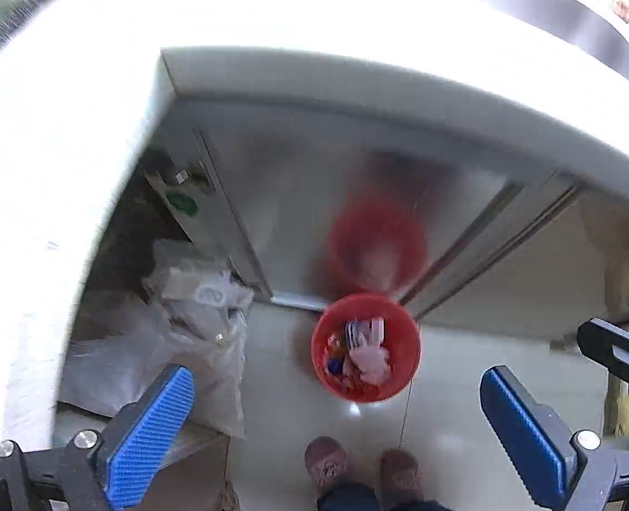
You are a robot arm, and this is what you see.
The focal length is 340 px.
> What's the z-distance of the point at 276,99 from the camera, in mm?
approximately 217 millimeters
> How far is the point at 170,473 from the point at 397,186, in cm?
approximately 84.3 centimeters
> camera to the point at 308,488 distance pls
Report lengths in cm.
approximately 69.0 centimeters
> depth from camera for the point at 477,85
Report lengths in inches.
approximately 6.6 inches
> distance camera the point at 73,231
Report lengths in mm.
approximately 144 millimeters
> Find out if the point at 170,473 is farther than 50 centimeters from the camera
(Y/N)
Y
